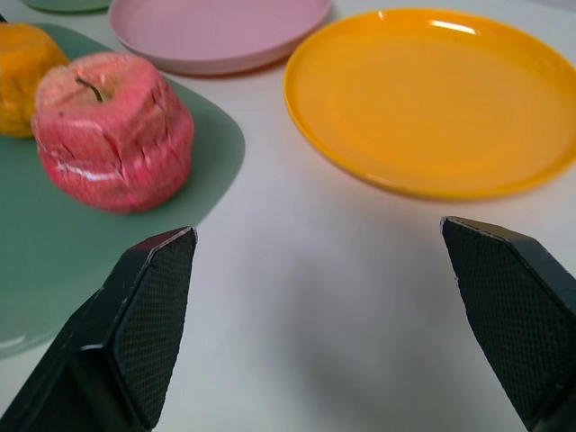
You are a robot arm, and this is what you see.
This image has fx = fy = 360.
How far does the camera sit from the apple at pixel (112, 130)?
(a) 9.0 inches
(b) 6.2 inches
(b) 6.2 inches
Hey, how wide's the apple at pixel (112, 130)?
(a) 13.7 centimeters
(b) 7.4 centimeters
(b) 7.4 centimeters
